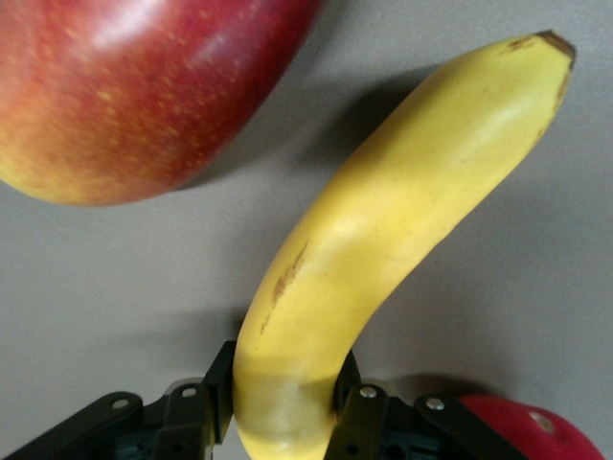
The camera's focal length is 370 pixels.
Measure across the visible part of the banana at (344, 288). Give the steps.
Physical span ~ 14.7 cm
Edges: (241, 440), (516, 36)
Apparent span = sqrt((516 - 241)**2 + (440 - 36)**2) = 489 px
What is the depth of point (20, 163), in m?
0.09
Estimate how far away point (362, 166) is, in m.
0.10
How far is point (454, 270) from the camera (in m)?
0.15
